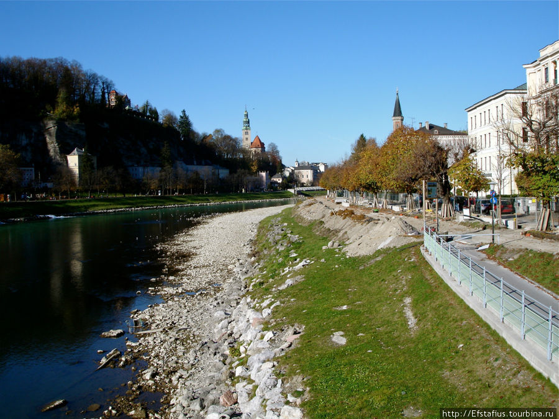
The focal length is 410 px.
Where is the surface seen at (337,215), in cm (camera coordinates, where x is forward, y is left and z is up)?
(3709, -521, -56)

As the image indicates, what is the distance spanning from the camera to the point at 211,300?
71.2 ft

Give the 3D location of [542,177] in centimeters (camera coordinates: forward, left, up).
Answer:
(2108, -1342, 165)

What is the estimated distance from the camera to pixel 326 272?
1952cm

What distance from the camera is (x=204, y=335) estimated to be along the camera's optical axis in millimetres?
16719

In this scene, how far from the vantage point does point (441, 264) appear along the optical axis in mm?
14922

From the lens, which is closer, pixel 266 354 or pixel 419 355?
pixel 419 355

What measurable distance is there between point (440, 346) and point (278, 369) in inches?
160

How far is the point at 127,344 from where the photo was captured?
16.5 m

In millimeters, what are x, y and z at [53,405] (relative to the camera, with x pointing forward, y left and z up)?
(12484, 6821, -5911)

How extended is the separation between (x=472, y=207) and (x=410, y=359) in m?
29.4

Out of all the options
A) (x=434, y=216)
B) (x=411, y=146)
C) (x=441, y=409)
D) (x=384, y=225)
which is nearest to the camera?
(x=441, y=409)

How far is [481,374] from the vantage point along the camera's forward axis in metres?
8.34

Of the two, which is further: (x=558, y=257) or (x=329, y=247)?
(x=329, y=247)

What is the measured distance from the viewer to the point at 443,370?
29.3 ft

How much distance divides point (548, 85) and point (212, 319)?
104 feet

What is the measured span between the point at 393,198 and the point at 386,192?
23.7 ft

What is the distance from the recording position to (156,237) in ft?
159

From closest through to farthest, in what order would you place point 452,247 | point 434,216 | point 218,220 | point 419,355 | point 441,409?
point 441,409 → point 419,355 → point 452,247 → point 434,216 → point 218,220

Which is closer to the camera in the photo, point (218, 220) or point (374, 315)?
point (374, 315)

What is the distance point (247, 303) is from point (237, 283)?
509 centimetres

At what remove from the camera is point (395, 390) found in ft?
28.0

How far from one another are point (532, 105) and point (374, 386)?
2659cm
